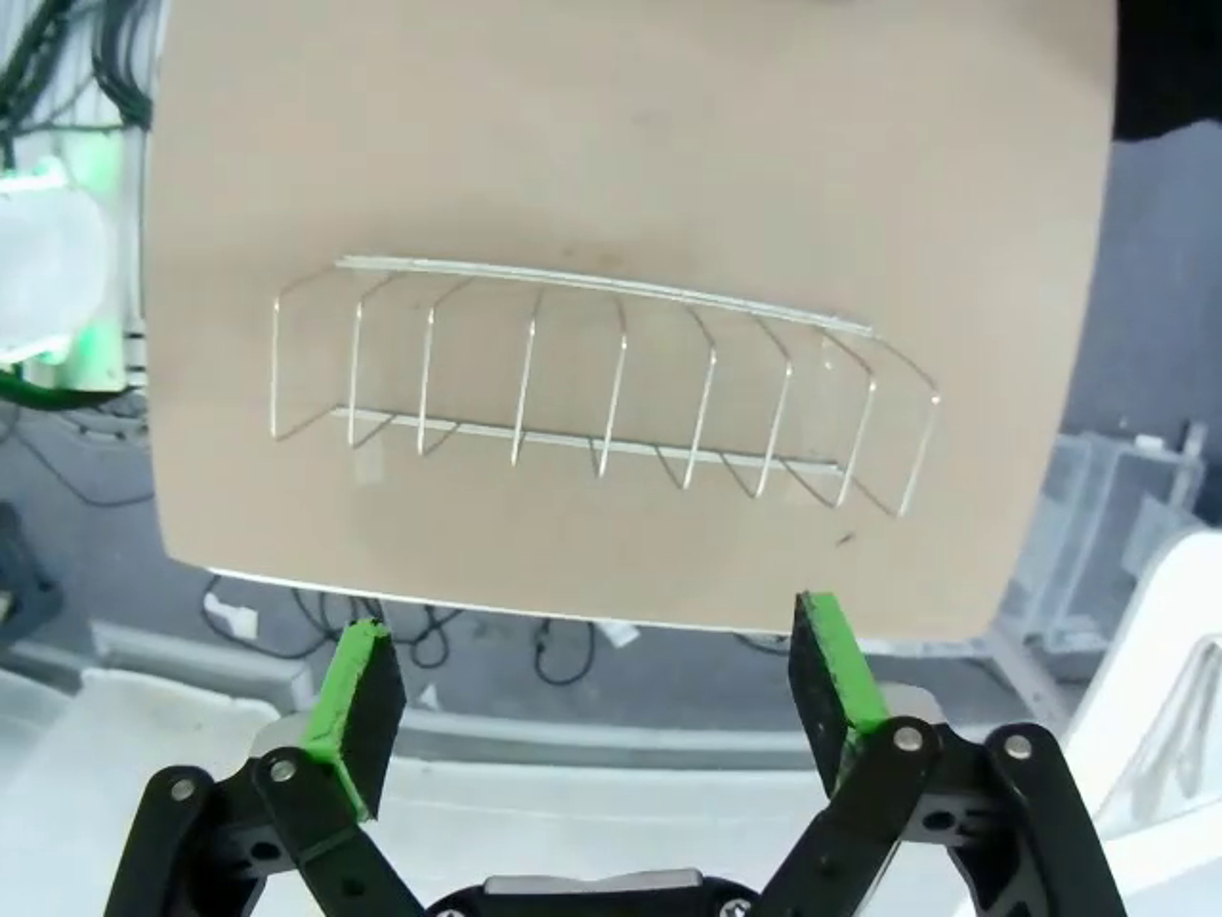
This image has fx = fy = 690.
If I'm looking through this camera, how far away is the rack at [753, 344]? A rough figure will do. 38 cm.
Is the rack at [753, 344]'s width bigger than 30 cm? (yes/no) No.
